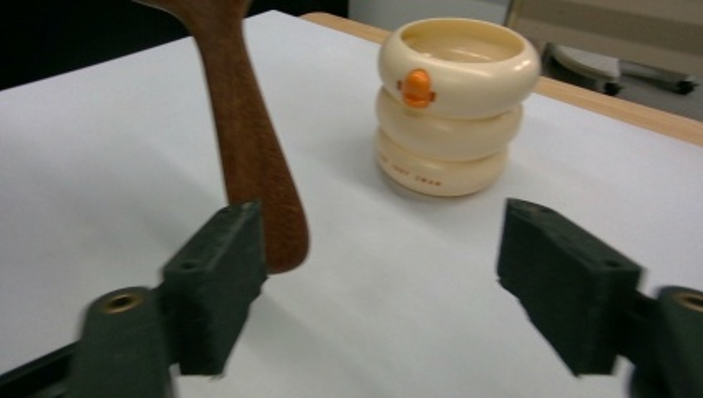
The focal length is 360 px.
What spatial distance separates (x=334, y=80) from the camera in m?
0.403

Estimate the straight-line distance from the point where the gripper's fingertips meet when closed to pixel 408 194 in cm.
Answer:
16.1

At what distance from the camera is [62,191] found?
0.270m

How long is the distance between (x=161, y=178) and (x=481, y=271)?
0.245m

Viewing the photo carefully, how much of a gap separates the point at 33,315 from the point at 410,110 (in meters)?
0.246

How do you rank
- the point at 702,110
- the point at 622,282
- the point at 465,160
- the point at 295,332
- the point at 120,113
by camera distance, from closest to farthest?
the point at 622,282
the point at 295,332
the point at 465,160
the point at 120,113
the point at 702,110

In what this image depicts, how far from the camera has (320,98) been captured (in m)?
0.374

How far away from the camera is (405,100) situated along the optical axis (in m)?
0.217

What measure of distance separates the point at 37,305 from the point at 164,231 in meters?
0.076

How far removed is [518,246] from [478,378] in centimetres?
11.6

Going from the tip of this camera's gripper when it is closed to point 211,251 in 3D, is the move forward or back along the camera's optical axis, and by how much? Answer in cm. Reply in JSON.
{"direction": "back", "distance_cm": 3.9}

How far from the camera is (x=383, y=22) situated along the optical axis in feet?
5.394

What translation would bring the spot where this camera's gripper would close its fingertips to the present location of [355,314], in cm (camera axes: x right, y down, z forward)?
(-0.6, 5.7, 8.7)

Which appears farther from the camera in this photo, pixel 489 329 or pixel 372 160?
pixel 372 160

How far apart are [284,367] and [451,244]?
12.6 cm

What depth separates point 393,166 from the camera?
0.853ft

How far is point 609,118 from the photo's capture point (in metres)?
0.346

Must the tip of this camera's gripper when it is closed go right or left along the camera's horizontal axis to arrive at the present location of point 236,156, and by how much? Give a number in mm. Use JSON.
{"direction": "left", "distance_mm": 52}

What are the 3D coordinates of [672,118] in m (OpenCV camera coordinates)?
(0.342, -0.085, 0.381)

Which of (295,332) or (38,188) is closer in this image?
(295,332)

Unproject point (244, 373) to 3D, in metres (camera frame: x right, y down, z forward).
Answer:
(-0.052, 0.086, 0.176)

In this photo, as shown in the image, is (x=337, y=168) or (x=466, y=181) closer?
(x=466, y=181)

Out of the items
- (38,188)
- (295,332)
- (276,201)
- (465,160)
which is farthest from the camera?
(38,188)

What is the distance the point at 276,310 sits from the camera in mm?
200

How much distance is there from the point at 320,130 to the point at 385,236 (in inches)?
5.38

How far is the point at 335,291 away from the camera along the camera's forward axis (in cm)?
20.9

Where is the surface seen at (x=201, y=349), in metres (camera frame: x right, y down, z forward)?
(-0.029, 0.029, 0.069)
